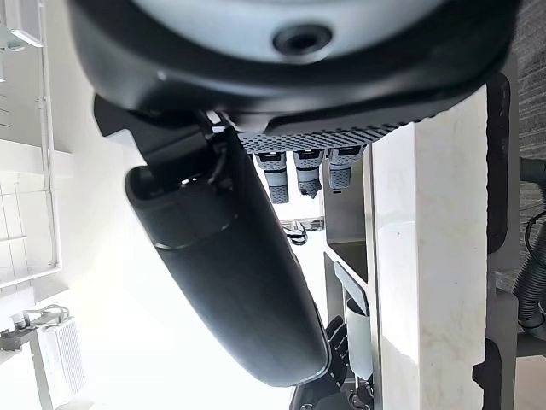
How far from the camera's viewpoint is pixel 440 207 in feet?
0.683

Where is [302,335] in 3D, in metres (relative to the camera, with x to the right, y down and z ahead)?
(0.009, 0.034, 0.073)

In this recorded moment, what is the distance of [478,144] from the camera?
0.671ft

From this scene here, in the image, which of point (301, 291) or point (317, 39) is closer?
point (317, 39)

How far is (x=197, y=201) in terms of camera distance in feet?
0.178

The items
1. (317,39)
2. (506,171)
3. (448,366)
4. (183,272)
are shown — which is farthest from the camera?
(506,171)

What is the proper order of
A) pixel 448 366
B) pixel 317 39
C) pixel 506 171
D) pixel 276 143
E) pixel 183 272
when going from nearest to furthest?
pixel 317 39
pixel 183 272
pixel 276 143
pixel 448 366
pixel 506 171

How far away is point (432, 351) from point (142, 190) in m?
0.267

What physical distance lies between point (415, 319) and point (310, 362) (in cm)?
19.2

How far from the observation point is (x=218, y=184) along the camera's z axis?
0.055m

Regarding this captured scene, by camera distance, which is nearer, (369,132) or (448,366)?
(369,132)

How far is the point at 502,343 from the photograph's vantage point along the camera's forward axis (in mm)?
345

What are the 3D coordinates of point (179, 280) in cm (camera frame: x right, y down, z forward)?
(-2.3, 1.6, 6.4)

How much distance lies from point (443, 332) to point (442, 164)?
5.59 inches

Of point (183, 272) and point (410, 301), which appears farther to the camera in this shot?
point (410, 301)

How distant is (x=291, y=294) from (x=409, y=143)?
0.647ft

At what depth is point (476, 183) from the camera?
20.7cm

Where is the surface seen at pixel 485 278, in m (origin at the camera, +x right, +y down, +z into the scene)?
(0.180, 0.054, 0.216)

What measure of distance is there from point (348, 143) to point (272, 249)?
0.054m

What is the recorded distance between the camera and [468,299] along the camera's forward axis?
21.5 cm

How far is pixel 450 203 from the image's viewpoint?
0.680 feet

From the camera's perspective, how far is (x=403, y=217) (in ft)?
0.764

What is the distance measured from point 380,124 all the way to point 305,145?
3.8 centimetres
